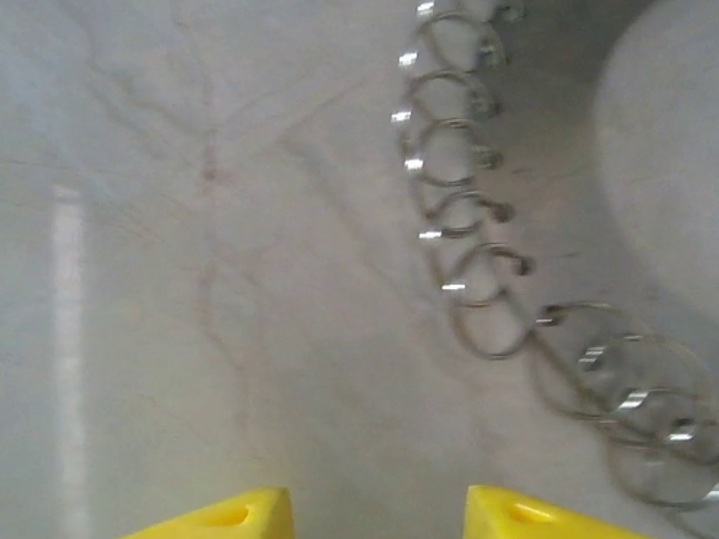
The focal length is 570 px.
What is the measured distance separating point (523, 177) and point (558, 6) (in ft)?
0.135

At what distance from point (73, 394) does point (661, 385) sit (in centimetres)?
11.7

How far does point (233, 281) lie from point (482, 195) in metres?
0.054

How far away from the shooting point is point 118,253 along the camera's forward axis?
11.5 cm

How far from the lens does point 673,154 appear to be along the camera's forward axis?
124mm

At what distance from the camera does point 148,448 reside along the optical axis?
108 millimetres

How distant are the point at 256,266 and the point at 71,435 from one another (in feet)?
0.156

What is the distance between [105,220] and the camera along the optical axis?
0.382 ft

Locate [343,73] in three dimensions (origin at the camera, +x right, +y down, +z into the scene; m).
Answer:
(-0.003, -0.042, 0.125)

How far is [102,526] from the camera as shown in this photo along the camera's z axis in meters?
0.105

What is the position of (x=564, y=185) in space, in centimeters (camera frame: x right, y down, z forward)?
(4.4, -1.8, 12.2)

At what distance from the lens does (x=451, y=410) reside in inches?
4.37

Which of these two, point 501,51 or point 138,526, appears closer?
point 138,526

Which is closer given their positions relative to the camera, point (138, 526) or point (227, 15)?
point (138, 526)

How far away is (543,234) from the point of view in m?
0.119

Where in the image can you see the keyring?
[565,244]

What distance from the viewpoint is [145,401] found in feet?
0.359
